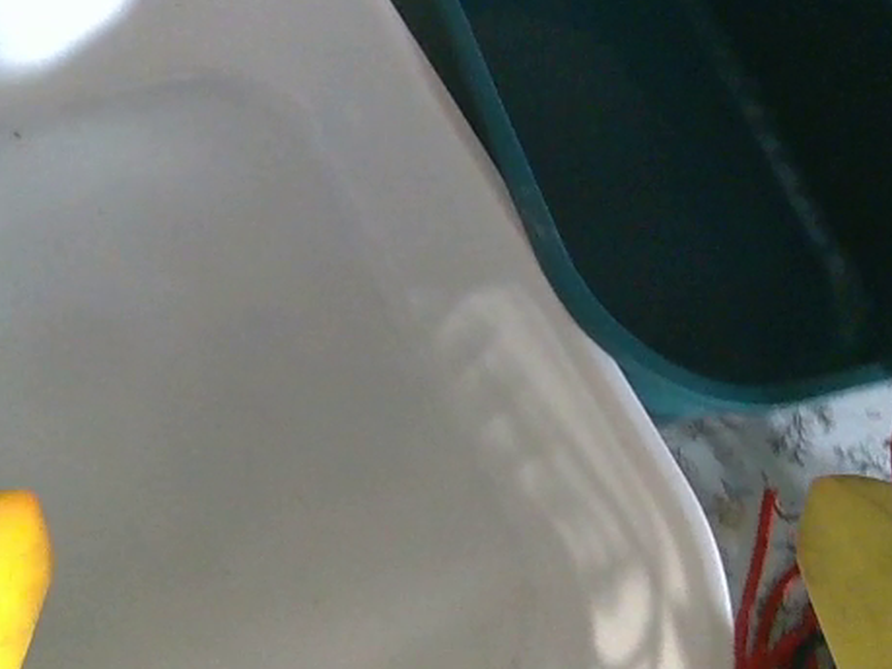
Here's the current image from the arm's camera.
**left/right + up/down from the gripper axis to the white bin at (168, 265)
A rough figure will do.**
7 cm to the left, 3 cm down

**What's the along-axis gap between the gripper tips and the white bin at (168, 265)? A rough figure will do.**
approximately 13 cm

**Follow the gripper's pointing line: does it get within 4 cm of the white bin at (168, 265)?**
no

